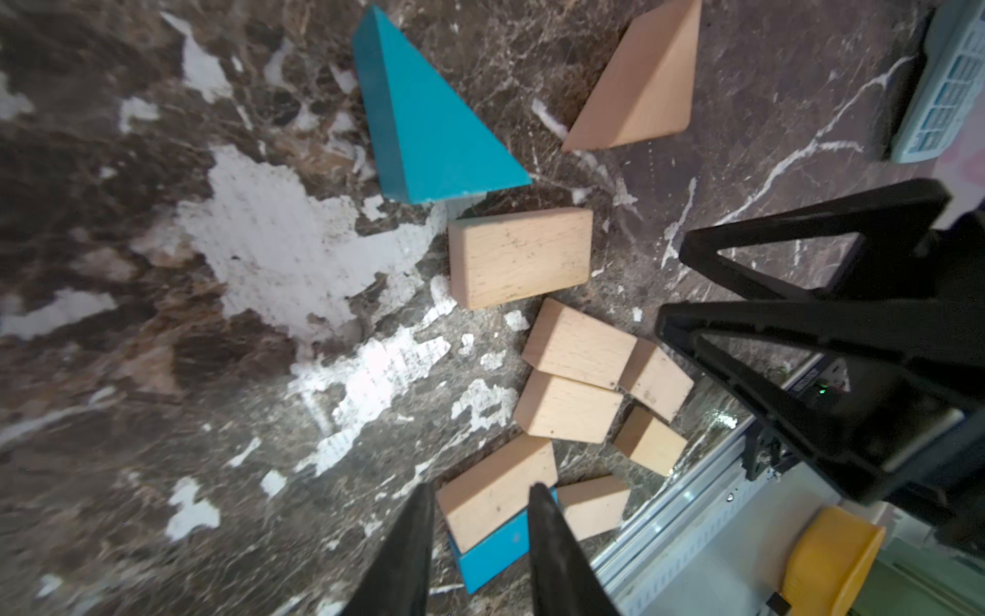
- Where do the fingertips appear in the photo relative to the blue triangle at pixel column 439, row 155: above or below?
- In the photo, the fingertips are below the blue triangle at pixel column 439, row 155.
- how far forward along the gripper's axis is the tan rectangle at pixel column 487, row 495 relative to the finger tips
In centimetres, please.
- Close to 4.4 cm.
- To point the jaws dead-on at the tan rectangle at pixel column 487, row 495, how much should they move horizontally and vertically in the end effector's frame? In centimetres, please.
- To center the tan rectangle at pixel column 487, row 495 on the tool axis, the gripper moves 0.3 cm to the right and 5.7 cm down.
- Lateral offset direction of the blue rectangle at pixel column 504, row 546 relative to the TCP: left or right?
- Should be right.
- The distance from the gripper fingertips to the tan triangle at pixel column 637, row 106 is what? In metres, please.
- 0.129 m.
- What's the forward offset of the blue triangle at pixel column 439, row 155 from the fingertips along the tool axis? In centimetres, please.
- Around 3.5 cm forward.
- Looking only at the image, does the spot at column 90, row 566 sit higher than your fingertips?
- No.
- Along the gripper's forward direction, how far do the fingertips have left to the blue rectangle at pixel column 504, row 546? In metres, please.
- Something like 0.045 m.
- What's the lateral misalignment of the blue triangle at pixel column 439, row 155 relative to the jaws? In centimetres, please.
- Roughly 1.1 cm to the left for the blue triangle at pixel column 439, row 155.
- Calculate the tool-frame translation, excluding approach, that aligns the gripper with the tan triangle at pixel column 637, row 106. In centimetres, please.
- To center the tan triangle at pixel column 637, row 106 on the tool axis, the gripper moves 5.3 cm to the right and 9.3 cm up.
